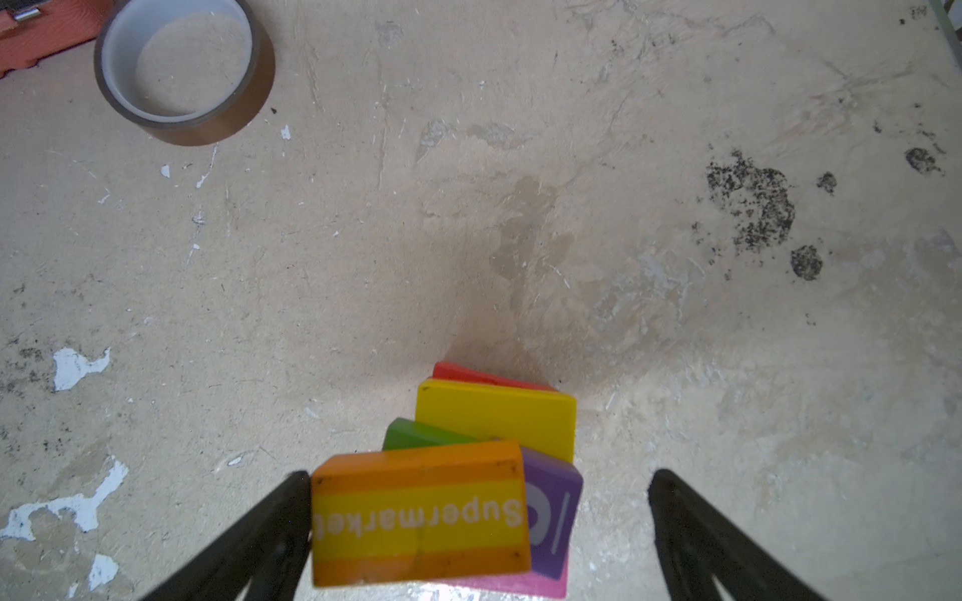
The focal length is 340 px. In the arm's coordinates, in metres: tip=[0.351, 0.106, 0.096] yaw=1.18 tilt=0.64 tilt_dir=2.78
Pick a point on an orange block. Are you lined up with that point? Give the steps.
Orange block: at (416, 515)
Where the gripper would land if lowered straight down: (476, 492)
Gap right in the picture ≈ -0.015 m
Gap up in the picture ≈ -0.001 m
Picture right, in the arm's axes = (cos(yaw), sin(yaw)) = (cos(1.18), sin(1.18)) = (0.381, 0.925)
Picture up, in the arm's axes = (-sin(yaw), cos(yaw)) = (-0.925, 0.381)
Move = gap right × picture right + gap up × picture up = -0.015 × (0.381, 0.925) + (-0.001) × (-0.925, 0.381) = (-0.005, -0.014) m
New position = tip + move = (0.351, 0.106) + (-0.005, -0.014) = (0.346, 0.092) m
Distance to move = √((-0.005)² + (-0.014)²) = 0.015 m
Lined up (within 0.02 m)? 0.015 < 0.02, so yes
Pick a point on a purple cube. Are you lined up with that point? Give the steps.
Purple cube: at (551, 515)
Where the gripper would land if lowered straight down: (476, 492)
Gap right in the picture ≈ 0.022 m
Gap up in the picture ≈ -0.009 m
Picture right, in the arm's axes = (cos(yaw), sin(yaw)) = (cos(1.18), sin(1.18)) = (0.381, 0.925)
Picture up, in the arm's axes = (-sin(yaw), cos(yaw)) = (-0.925, 0.381)
Move = gap right × picture right + gap up × picture up = 0.022 × (0.381, 0.925) + (-0.009) × (-0.925, 0.381) = (0.017, 0.017) m
New position = tip + move = (0.351, 0.106) + (0.017, 0.017) = (0.368, 0.123) m
Distance to move = √(0.017² + 0.017²) = 0.024 m
Lined up (within 0.02 m)? 0.024 ≥ 0.02, so no
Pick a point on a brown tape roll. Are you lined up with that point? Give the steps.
Brown tape roll: at (182, 68)
Where the gripper would land if lowered straight down: (476, 492)
Gap right in the picture ≈ -0.180 m
Gap up in the picture ≈ 0.198 m
Picture right, in the arm's axes = (cos(yaw), sin(yaw)) = (cos(1.18), sin(1.18)) = (0.381, 0.925)
Picture up, in the arm's axes = (-sin(yaw), cos(yaw)) = (-0.925, 0.381)
Move = gap right × picture right + gap up × picture up = -0.180 × (0.381, 0.925) + 0.198 × (-0.925, 0.381) = (-0.252, -0.091) m
New position = tip + move = (0.351, 0.106) + (-0.252, -0.091) = (0.099, 0.015) m
Distance to move = √((-0.252)² + (-0.091)²) = 0.268 m
Lined up (within 0.02 m)? 0.268 ≥ 0.02, so no
